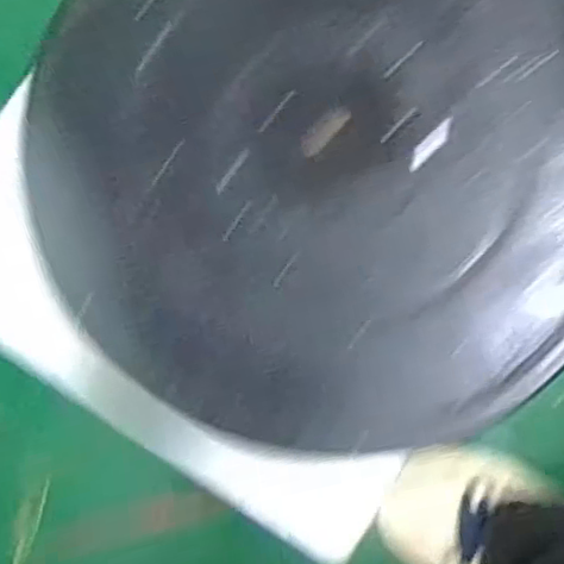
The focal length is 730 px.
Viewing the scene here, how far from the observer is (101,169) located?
0.458 meters

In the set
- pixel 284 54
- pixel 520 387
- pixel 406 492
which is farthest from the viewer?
pixel 406 492

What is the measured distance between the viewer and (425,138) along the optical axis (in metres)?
0.432

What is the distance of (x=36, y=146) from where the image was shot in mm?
475

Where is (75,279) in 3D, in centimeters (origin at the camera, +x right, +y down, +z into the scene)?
(-12.1, -0.2, 45.5)

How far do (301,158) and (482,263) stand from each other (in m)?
0.125

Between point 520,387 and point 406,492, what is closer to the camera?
point 520,387

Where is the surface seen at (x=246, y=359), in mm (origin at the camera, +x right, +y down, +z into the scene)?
(-19, 45, 433)

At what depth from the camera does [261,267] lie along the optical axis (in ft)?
1.444

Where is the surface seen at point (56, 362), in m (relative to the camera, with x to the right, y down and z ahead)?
(-0.133, 0.047, 0.461)

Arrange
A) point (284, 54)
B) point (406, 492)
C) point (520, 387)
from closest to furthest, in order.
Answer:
point (520, 387) → point (284, 54) → point (406, 492)

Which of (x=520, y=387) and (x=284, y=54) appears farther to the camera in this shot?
(x=284, y=54)

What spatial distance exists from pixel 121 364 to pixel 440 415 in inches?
7.43

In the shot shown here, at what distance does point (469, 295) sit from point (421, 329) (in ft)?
0.113

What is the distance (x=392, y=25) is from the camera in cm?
43.6

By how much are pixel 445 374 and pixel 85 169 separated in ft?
0.819

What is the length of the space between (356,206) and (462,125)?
8.2 cm

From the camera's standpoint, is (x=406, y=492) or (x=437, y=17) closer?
(x=437, y=17)

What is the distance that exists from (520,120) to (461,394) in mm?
169

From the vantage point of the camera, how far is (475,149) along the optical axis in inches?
16.89

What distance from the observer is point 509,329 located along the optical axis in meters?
0.410

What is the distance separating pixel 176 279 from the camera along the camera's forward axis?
1.459 feet

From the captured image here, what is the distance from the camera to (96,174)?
458 mm
